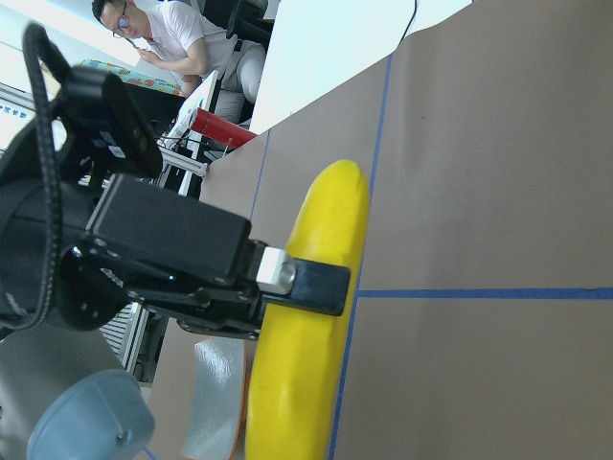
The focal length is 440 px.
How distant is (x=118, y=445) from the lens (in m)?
0.277

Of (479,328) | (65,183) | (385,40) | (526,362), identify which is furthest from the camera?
(385,40)

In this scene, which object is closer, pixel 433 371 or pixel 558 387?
pixel 558 387

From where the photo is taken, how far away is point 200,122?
118.9cm

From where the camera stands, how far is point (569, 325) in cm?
38.0

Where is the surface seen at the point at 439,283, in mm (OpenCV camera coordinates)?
(152, 63, 508)

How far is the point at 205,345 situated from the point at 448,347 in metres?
0.534

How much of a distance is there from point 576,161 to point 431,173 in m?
0.178

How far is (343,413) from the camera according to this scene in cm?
57.1

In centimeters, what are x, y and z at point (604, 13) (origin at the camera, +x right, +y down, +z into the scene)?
(29.6, -21.3, 43.5)

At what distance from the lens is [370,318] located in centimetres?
58.2

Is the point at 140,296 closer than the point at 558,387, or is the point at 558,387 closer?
the point at 140,296

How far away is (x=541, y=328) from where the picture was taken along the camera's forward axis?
39.8cm

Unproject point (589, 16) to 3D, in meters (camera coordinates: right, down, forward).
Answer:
(0.289, -0.216, 0.448)

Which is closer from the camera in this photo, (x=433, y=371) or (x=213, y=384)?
(x=433, y=371)

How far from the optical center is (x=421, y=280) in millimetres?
530

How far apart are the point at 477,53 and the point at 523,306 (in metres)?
0.331

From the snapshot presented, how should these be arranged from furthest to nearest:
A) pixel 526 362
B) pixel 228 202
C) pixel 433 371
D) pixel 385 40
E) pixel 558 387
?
pixel 228 202 > pixel 385 40 > pixel 433 371 > pixel 526 362 > pixel 558 387

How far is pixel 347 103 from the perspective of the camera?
2.594ft

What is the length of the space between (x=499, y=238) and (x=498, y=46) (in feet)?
0.806

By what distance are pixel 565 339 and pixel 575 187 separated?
140mm

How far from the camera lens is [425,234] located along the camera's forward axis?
1.789ft

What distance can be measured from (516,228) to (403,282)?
154 mm
